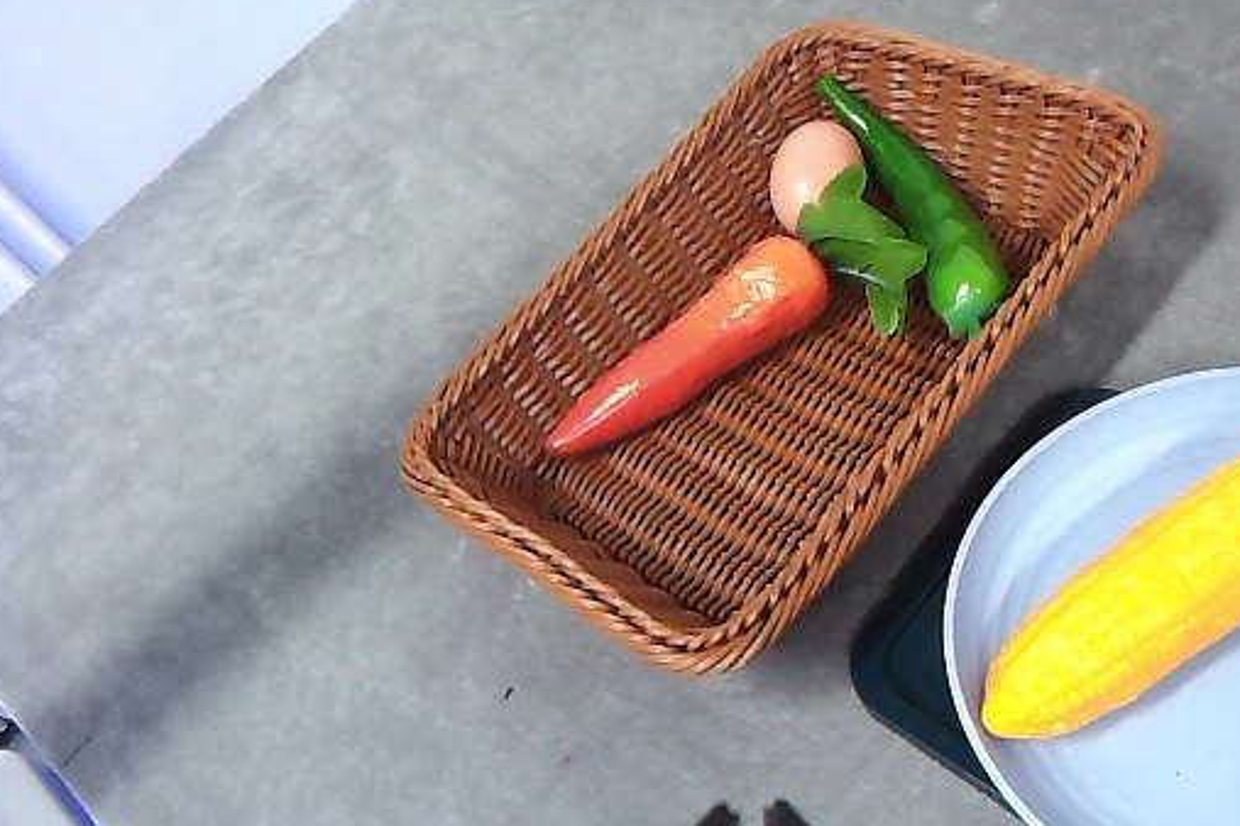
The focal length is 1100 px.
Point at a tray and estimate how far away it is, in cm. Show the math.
Location: (690, 538)
Endpoints: (548, 586), (985, 56)
Size in pixels = √((985 - 548)² + (586 - 56)²) = 687 px
Actual size ≈ 28.6 cm
Depth = focal length · actual size / size in pixels = 1100 · 28.6 / 687 = 45.8 cm
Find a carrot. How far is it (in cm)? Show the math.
Location: (771, 292)
Endpoints: (588, 451), (814, 257)
Size in pixels = √((814 - 588)² + (451 - 257)²) = 298 px
Actual size ≈ 12.6 cm
Depth = focal length · actual size / size in pixels = 1100 · 12.6 / 298 = 46.5 cm
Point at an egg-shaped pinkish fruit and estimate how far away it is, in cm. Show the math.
Location: (815, 152)
Endpoints: (773, 203), (843, 128)
Size in pixels = √((843 - 773)² + (203 - 128)²) = 103 px
Actual size ≈ 4.4 cm
Depth = focal length · actual size / size in pixels = 1100 · 4.4 / 103 = 47.0 cm
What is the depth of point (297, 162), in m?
0.688
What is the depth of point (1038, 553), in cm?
40.3
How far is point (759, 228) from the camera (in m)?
0.516
